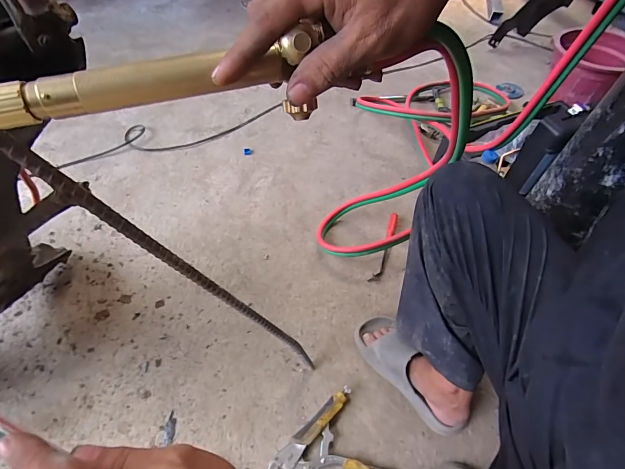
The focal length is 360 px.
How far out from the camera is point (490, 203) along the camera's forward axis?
0.526 m

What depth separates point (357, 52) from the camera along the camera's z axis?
215 mm

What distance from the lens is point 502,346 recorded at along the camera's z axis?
54.3 centimetres

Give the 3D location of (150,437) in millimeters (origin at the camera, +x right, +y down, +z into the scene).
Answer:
(-308, 385, 717)

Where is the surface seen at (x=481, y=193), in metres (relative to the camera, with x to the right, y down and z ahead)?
(0.252, -0.062, 0.537)

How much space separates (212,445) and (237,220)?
1.737 ft

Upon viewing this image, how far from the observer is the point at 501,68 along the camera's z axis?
147.5cm

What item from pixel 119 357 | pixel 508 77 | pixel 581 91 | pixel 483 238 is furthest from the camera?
pixel 508 77

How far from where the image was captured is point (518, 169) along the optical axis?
83.0cm

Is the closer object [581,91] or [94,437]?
[94,437]

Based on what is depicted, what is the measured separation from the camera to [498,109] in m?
1.240

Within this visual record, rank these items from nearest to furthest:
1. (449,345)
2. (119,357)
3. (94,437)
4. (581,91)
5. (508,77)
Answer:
(449,345) → (94,437) → (119,357) → (581,91) → (508,77)

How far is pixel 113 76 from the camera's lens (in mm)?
225

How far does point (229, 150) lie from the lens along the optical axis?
1.133m

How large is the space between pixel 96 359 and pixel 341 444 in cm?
53.8

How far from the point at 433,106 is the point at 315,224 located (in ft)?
2.343

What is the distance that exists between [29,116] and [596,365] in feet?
1.572

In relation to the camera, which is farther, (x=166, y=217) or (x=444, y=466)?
(x=166, y=217)

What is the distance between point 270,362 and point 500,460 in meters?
0.455

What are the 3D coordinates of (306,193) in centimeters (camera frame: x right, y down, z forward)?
(-1.6, -12.0, 105.9)

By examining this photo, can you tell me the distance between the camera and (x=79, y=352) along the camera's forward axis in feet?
2.621

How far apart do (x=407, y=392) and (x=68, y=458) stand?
25.77 inches

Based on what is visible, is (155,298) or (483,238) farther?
(155,298)
